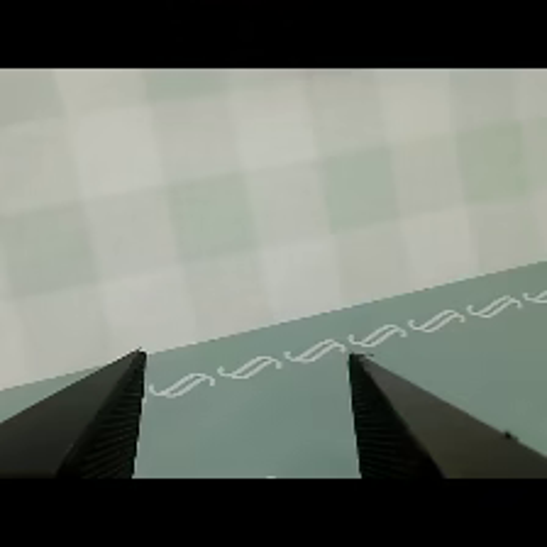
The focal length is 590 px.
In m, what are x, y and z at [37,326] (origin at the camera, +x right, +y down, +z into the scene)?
(-0.101, 0.020, 0.274)

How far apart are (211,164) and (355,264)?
90mm

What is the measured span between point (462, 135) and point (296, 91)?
0.094 metres

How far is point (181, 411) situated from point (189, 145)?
0.131m

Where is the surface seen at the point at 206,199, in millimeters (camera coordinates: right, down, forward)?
(-24, -41, 288)

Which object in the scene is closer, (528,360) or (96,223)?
(96,223)

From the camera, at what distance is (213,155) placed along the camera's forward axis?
287mm

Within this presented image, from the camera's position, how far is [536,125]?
32.2 centimetres

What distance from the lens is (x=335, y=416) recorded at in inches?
12.06

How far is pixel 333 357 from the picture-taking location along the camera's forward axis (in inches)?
12.01

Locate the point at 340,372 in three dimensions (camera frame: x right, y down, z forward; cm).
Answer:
(4.5, 4.7, 30.6)

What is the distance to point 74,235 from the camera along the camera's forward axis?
275 mm

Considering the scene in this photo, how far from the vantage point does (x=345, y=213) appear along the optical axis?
0.303 m

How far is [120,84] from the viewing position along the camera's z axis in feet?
0.904

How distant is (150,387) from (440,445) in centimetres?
22.0

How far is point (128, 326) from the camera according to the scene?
283 millimetres

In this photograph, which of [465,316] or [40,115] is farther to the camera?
[465,316]

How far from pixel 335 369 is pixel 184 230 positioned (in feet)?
0.348

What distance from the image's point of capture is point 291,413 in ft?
0.989

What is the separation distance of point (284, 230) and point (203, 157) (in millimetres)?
54
